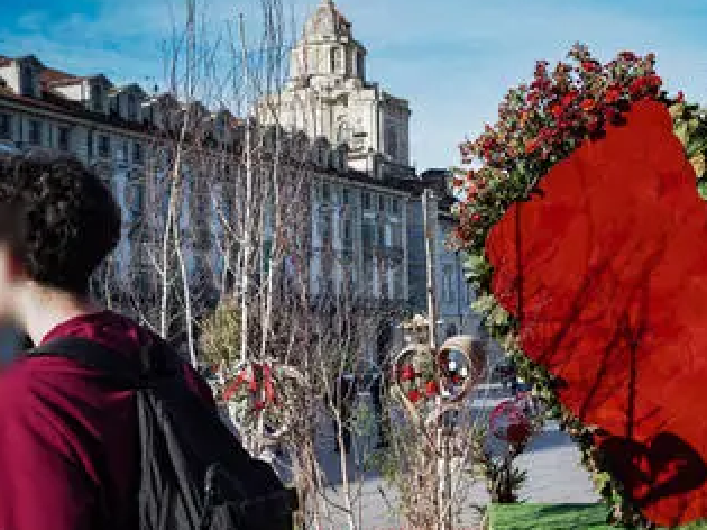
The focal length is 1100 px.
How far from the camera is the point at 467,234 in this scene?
806 centimetres

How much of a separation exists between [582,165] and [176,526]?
6.54 meters

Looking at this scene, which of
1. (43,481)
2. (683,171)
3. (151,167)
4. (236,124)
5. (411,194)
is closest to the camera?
(43,481)

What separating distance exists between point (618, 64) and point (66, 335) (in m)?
6.64

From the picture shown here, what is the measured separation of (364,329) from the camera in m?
15.0

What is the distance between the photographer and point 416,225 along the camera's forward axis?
70565 millimetres

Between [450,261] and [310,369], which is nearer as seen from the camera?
[310,369]

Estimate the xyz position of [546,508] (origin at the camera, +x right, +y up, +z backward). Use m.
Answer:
(1.66, -2.10, -9.32)

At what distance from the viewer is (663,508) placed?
7.94m

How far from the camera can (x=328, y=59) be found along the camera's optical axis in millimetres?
78120

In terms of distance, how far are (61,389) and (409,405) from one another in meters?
4.65

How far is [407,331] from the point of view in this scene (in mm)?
12997

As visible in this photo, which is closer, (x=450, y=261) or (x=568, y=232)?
(x=568, y=232)

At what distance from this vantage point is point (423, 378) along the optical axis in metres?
6.99

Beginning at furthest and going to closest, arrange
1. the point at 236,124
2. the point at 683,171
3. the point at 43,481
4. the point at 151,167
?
the point at 151,167
the point at 236,124
the point at 683,171
the point at 43,481

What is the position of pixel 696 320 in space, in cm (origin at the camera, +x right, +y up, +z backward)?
(252, -40, -787)

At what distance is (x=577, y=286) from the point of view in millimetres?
7946

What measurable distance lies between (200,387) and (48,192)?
49 cm

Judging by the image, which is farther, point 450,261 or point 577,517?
point 450,261

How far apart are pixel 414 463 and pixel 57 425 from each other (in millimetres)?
6941

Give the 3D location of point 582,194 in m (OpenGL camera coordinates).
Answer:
(1.67, 0.52, -7.95)

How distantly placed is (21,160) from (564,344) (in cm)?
630

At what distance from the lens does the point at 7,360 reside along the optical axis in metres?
2.37
